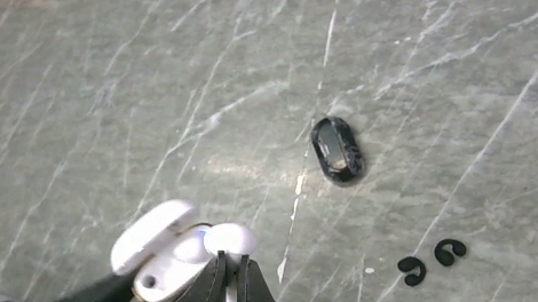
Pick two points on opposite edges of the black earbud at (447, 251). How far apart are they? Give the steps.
Physical size ≈ 2.6 cm
Opposite edges: (437, 260), (460, 241)
Size in pixels = sqrt((460 - 437)^2 + (260 - 241)^2) = 30 px
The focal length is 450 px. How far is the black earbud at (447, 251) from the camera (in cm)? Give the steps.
Depth = focal length * physical size / size in pixels = 450 * 2.6 / 30 = 39.0 cm
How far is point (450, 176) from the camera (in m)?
0.415
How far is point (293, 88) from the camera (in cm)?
47.8
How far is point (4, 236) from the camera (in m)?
0.601
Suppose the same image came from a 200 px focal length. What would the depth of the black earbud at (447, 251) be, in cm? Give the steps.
Depth = focal length * physical size / size in pixels = 200 * 2.6 / 30 = 17.3 cm
